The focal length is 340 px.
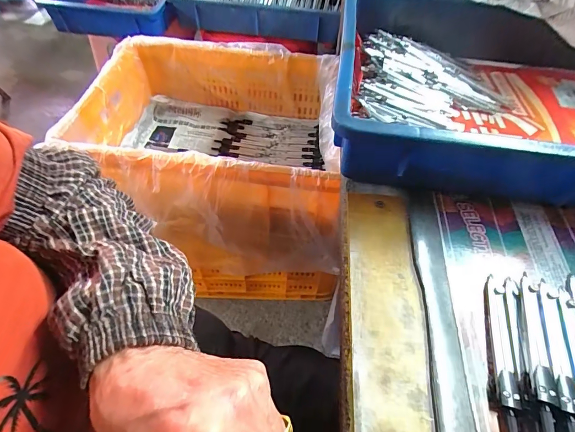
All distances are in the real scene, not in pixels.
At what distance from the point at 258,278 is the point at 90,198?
60.2 centimetres

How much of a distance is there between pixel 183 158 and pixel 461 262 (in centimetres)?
39.4

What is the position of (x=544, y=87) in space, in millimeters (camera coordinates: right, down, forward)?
(324, -161, 428)

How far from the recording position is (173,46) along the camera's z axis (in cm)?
70.8

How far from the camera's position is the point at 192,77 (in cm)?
77.6

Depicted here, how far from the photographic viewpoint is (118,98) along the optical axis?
0.67 meters

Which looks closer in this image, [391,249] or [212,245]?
[391,249]

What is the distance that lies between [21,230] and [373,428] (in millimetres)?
286

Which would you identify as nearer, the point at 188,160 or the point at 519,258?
the point at 519,258

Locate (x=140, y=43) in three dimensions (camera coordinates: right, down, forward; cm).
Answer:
(-31.0, -36.2, 71.6)

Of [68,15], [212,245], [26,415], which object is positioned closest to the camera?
[26,415]

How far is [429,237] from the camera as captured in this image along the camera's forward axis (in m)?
0.29

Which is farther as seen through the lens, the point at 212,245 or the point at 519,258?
the point at 212,245

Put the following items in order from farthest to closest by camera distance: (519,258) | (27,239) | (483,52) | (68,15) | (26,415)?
(68,15) → (483,52) → (519,258) → (27,239) → (26,415)

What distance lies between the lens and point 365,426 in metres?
0.21

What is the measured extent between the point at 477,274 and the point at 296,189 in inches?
11.94

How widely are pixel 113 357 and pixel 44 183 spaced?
0.554 feet

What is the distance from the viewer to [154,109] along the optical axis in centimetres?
81.6

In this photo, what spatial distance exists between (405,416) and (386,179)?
7.70 inches

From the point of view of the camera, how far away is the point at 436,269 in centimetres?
28.0

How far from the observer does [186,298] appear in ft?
0.77

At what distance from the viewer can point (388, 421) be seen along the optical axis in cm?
21.2

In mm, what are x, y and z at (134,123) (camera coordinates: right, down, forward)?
(-319, -193, 710)
